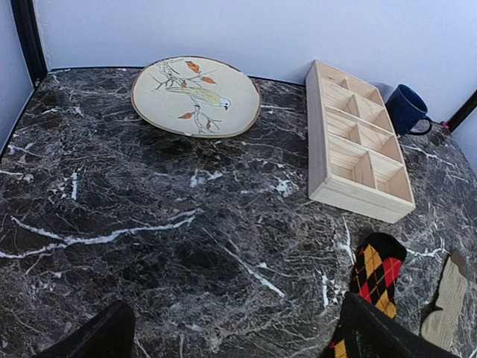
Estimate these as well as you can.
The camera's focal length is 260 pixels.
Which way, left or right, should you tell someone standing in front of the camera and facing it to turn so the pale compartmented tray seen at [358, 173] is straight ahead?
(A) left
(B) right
(A) left
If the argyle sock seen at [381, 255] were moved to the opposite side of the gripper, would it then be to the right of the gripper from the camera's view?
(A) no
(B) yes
(A) no
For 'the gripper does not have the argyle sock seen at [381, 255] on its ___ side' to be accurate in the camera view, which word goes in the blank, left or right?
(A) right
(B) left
(B) left
